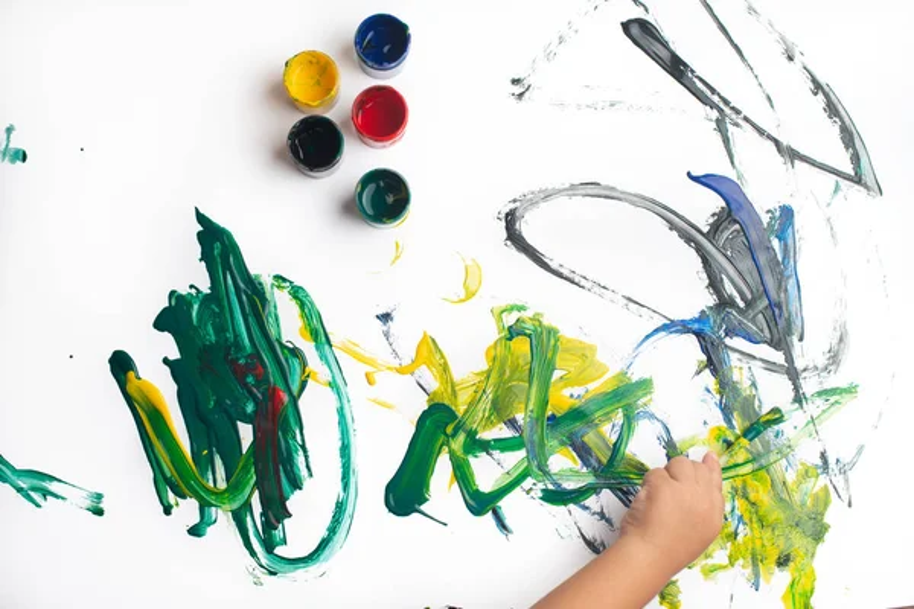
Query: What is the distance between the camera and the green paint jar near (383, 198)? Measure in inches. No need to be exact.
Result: 22 inches.
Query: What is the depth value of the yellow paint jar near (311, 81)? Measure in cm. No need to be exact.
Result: 57 centimeters.
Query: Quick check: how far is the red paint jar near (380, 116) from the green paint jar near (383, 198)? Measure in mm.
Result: 48 millimeters.
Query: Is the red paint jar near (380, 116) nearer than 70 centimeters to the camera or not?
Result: Yep.
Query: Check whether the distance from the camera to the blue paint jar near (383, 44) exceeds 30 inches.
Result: Nope.
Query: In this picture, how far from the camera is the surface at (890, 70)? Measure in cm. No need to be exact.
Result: 61 centimeters.
